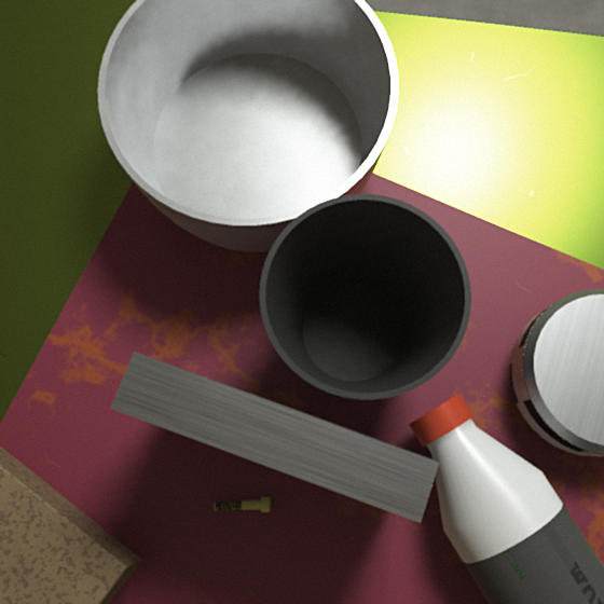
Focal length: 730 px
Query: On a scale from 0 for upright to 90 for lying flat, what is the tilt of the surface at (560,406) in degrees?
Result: About 90°
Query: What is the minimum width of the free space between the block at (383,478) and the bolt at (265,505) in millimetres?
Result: About 15mm
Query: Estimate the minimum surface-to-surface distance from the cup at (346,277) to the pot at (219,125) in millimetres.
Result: About 7mm
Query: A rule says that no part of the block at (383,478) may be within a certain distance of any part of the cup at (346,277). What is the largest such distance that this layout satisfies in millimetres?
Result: About 13mm
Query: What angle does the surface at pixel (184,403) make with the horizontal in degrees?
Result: About 0°
